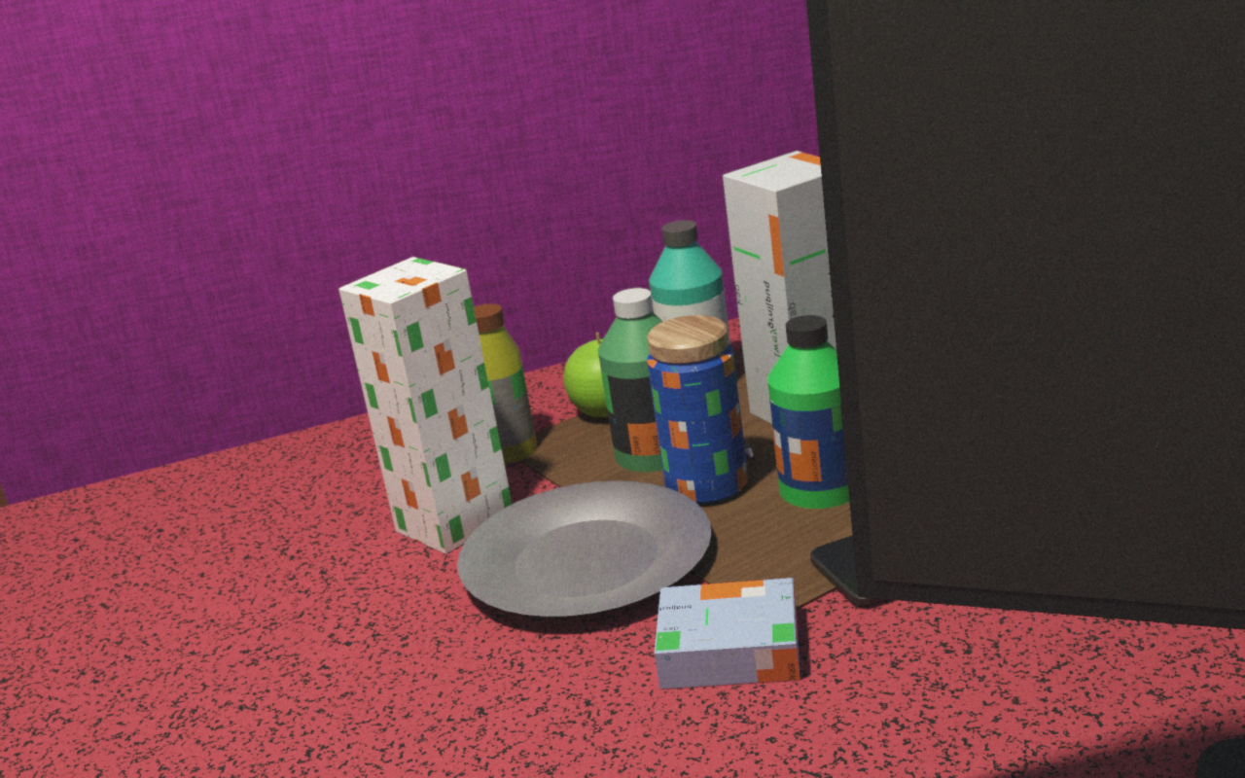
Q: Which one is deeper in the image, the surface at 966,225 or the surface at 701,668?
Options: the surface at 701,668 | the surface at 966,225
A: the surface at 701,668
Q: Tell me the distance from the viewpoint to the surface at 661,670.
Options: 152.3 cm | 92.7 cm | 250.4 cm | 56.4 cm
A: 92.7 cm
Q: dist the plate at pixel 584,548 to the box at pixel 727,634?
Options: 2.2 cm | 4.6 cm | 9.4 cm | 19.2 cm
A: 19.2 cm
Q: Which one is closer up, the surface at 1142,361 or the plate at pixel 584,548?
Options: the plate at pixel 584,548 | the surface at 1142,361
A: the surface at 1142,361
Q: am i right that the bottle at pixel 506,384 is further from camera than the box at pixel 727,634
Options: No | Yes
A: Yes
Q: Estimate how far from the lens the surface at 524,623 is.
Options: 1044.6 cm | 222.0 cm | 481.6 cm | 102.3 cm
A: 102.3 cm
